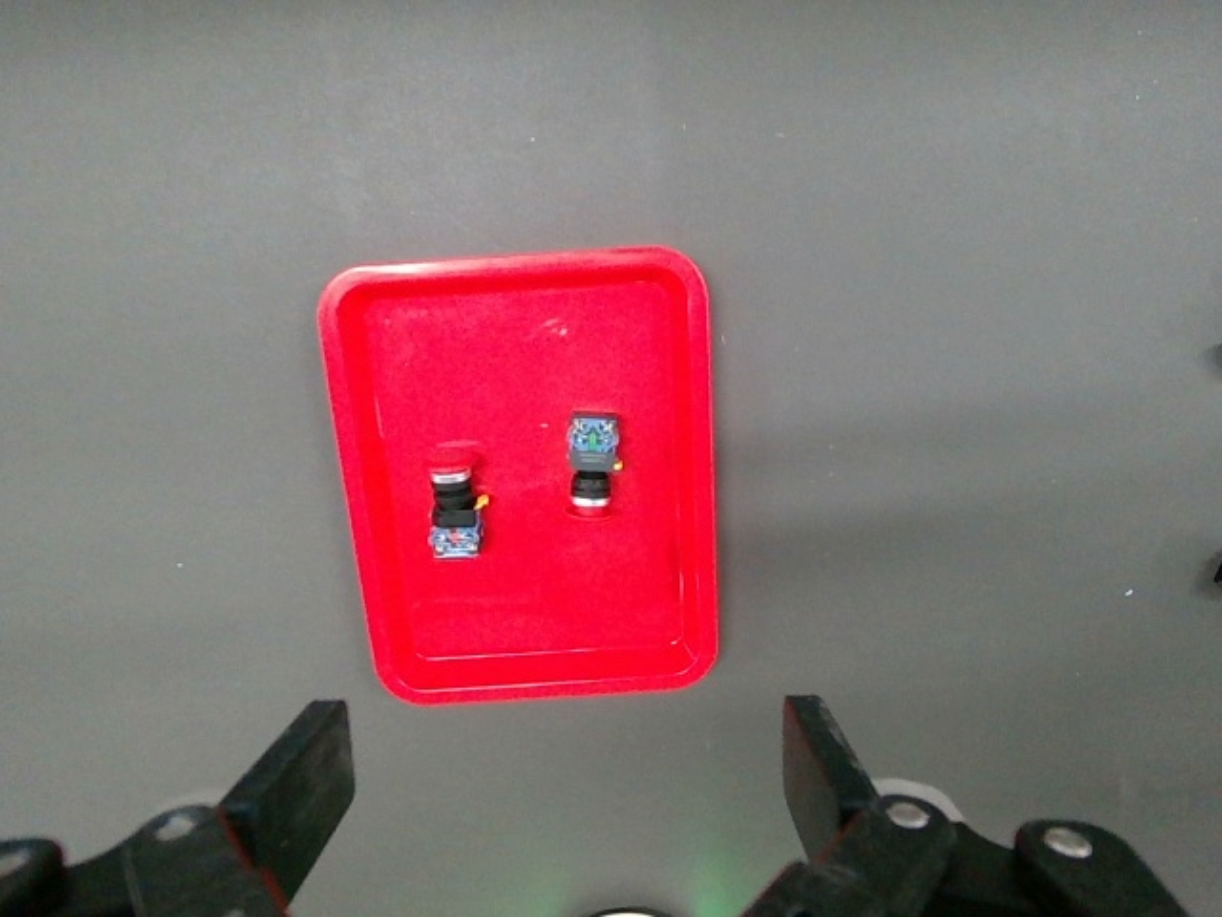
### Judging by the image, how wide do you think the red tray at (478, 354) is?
approx. 269 millimeters

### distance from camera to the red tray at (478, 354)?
approx. 535 millimeters

